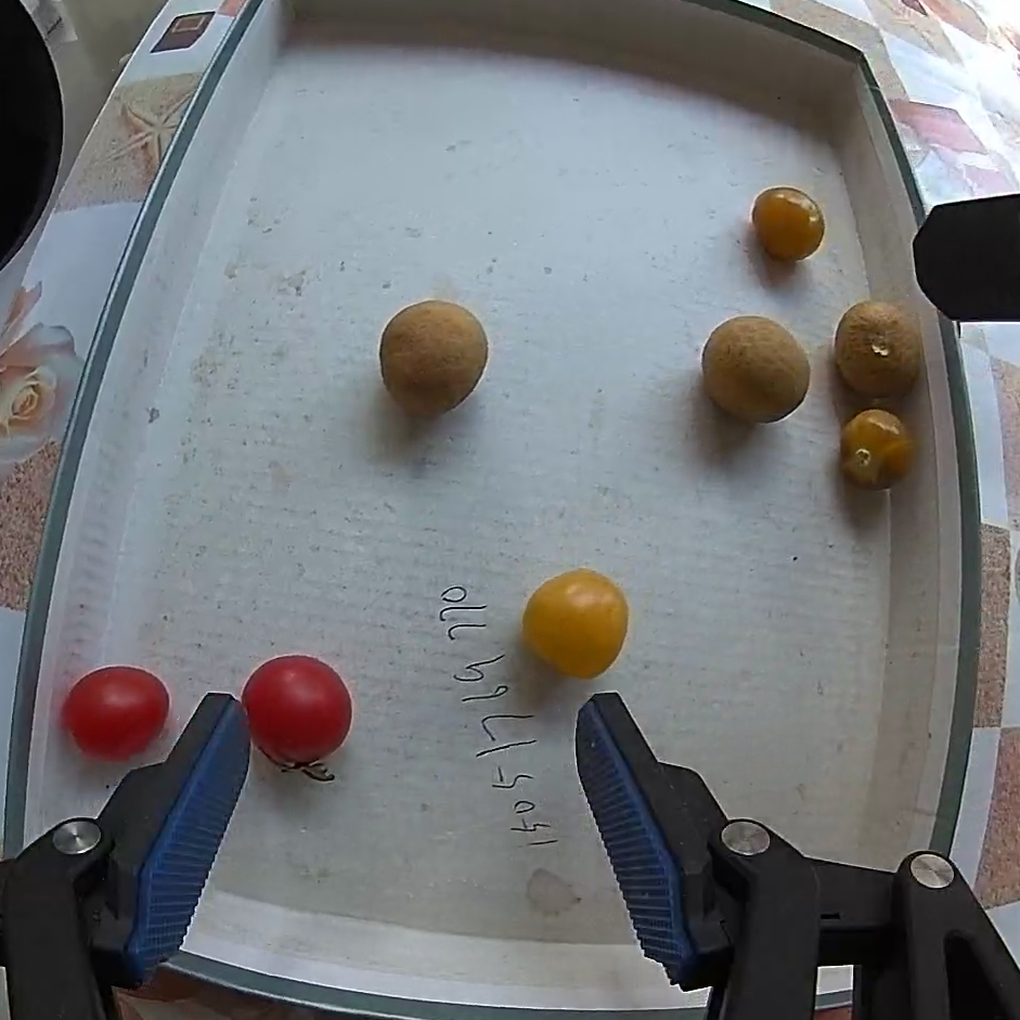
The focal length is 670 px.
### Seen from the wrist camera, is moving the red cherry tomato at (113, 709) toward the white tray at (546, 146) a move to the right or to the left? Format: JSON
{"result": "right"}

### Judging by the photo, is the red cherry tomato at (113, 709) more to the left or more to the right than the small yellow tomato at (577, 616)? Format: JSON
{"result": "left"}

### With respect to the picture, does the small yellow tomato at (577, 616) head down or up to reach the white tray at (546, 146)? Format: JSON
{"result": "up"}

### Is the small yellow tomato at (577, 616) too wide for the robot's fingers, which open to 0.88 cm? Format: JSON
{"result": true}

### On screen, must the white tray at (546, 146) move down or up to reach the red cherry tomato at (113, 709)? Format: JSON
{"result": "down"}

